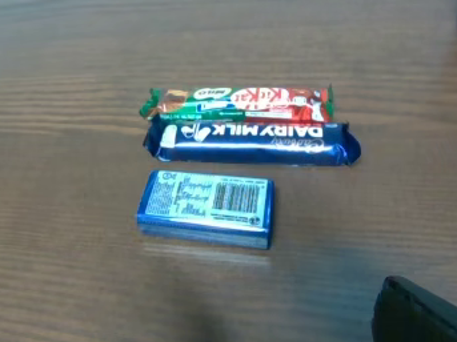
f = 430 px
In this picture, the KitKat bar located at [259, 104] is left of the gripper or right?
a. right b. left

a

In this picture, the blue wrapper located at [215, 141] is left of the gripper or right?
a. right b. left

a

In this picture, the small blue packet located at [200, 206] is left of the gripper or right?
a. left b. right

b

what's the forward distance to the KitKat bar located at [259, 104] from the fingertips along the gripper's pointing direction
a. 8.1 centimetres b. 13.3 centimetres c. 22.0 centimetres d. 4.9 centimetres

c

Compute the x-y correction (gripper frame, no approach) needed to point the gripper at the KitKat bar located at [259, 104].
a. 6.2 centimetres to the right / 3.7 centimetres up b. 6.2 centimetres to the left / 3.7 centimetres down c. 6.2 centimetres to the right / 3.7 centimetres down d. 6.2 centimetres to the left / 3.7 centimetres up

c

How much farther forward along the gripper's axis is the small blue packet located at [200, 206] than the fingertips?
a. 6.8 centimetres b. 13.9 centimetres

b

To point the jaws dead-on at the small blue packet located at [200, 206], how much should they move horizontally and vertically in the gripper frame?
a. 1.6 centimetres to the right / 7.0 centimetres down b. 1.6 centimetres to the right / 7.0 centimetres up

a

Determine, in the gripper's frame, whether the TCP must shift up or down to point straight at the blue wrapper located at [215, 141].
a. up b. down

b

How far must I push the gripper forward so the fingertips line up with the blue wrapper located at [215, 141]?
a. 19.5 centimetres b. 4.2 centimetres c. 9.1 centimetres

a

